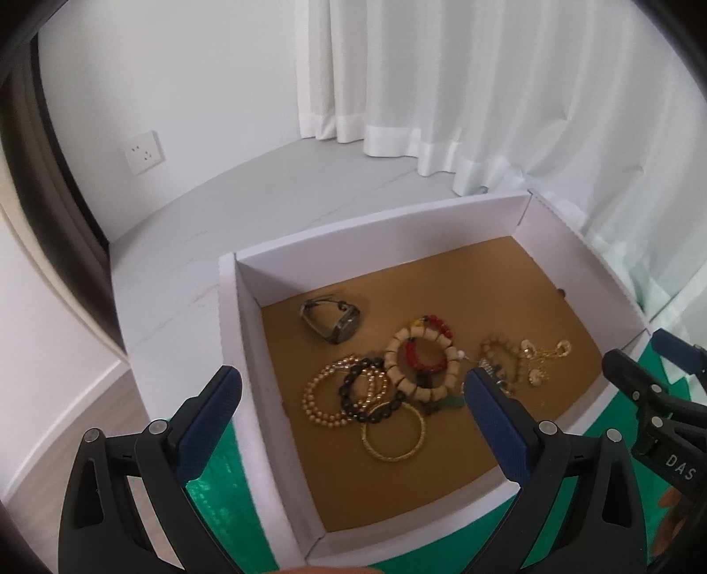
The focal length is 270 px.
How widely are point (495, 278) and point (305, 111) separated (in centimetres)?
69.7

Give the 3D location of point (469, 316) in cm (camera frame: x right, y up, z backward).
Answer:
(15.5, -3.2, -33.5)

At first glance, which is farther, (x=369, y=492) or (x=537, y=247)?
(x=537, y=247)

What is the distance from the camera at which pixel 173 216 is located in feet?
1.727

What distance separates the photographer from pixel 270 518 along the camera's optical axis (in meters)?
0.126

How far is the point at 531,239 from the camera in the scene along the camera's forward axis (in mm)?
393

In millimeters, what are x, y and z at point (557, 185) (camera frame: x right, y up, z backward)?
(394, 204, -380)

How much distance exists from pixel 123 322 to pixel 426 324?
487 mm

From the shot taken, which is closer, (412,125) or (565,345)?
(565,345)

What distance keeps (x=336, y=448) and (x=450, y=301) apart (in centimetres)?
23.4

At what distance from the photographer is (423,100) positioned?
1.518ft

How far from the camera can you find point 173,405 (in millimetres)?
270

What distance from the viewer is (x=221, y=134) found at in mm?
566

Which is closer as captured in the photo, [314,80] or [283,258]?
[283,258]

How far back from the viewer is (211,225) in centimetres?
49.0

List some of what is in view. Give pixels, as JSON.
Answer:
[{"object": "white box", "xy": [248, 336]}, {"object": "gold bangle", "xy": [393, 435]}, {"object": "black bead bracelet", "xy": [354, 393]}, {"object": "wooden bead bracelet", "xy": [414, 360]}, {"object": "watch", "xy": [332, 320]}]

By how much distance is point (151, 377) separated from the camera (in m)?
0.292

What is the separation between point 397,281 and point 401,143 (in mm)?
439
